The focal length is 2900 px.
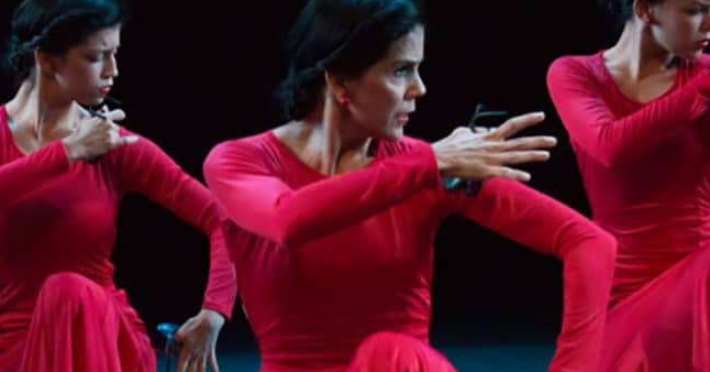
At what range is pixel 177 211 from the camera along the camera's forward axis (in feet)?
18.9

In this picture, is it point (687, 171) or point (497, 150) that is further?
point (687, 171)

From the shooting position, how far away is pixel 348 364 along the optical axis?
416 centimetres

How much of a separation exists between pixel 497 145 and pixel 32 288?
2134 millimetres

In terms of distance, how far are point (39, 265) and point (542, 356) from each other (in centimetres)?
422

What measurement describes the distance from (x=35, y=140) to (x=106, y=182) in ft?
0.54

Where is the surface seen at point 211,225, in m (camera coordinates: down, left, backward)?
(0.08, 0.28, -5.68)

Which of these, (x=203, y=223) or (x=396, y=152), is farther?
(x=203, y=223)

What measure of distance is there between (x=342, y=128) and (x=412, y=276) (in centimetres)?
28

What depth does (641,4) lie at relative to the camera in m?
6.01

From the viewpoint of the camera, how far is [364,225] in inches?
163

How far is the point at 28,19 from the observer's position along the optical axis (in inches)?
230

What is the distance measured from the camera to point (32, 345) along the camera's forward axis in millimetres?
5379

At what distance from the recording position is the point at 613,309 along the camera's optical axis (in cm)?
613

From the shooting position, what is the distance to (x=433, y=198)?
4124 mm

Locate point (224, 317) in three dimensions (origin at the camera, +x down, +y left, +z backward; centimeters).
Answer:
(25, 25, -557)

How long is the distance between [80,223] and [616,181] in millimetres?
1152

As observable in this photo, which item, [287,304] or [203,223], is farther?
[203,223]

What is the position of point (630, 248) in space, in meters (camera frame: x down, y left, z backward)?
(0.13, -0.58, -6.11)

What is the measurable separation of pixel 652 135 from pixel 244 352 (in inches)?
187

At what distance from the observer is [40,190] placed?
18.7ft
